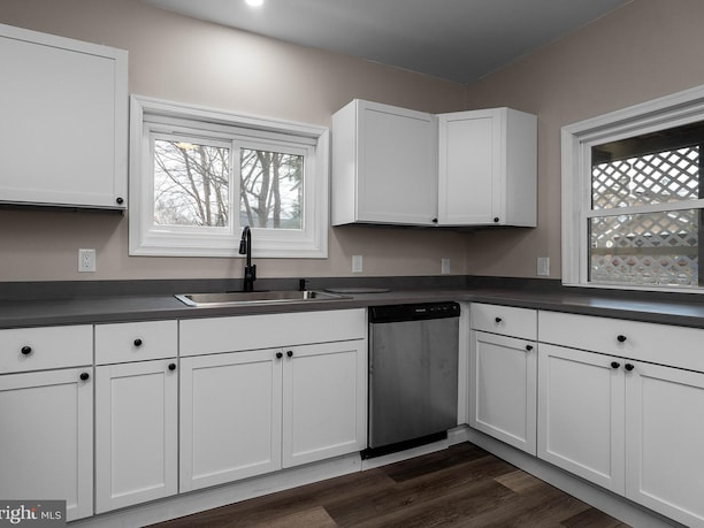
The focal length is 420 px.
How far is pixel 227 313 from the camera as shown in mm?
1869

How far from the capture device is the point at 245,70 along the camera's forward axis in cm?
256

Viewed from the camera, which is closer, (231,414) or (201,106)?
(231,414)

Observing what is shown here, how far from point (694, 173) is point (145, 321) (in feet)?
8.92

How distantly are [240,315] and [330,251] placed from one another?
1.06 metres

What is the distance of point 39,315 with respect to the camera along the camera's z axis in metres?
1.54

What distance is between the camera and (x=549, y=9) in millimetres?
2388

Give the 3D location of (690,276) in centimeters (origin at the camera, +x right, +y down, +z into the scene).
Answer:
(172, 6, 217)

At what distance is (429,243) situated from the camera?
128 inches

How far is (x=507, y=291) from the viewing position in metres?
2.74

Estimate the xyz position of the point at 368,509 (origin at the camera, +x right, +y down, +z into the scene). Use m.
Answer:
(0.07, 1.10, 1.91)

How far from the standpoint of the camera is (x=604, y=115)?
2.45 metres

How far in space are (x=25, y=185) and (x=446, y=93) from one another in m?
2.82

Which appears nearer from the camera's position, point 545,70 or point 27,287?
point 27,287

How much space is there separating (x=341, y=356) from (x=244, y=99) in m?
1.63

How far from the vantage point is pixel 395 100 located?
3.10 meters

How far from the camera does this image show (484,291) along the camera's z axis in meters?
2.71

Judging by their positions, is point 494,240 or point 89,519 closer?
point 89,519

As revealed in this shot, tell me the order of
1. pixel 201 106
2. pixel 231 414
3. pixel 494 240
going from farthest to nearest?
pixel 494 240 > pixel 201 106 > pixel 231 414

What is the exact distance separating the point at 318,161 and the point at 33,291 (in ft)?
5.66

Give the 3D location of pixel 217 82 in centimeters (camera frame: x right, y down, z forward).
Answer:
(-79, -107, 249)

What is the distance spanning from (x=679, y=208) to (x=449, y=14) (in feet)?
5.33

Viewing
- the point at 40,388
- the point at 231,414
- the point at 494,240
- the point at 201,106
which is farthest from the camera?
the point at 494,240
